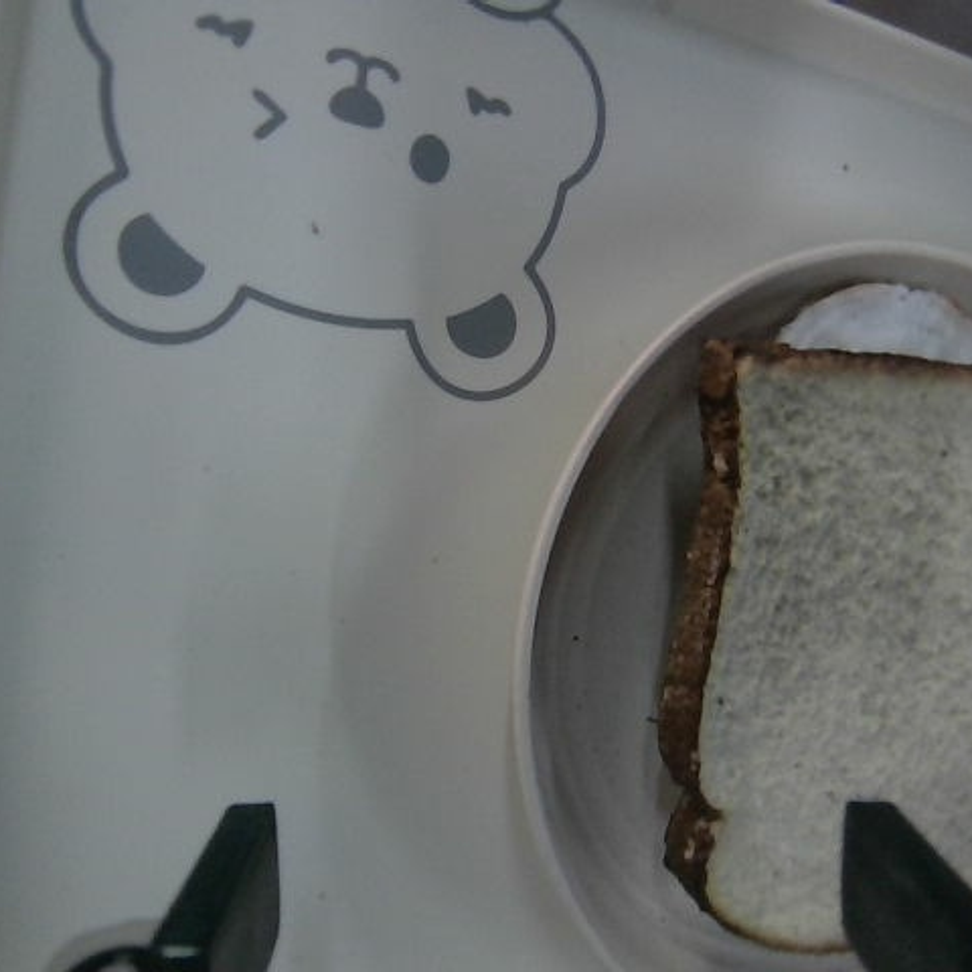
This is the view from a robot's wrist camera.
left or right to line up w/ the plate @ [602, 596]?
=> The lateral correction needed for the plate is to the right.
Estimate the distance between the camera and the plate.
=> From the lens, the plate is about 212 mm away.
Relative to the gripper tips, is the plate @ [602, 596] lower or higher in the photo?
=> The plate @ [602, 596] is higher in the photo.
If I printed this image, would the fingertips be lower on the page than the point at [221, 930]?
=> No.
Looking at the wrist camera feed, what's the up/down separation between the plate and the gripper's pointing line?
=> In the gripper's own frame, the plate's up/down displacement from the approach line is 27 mm up.
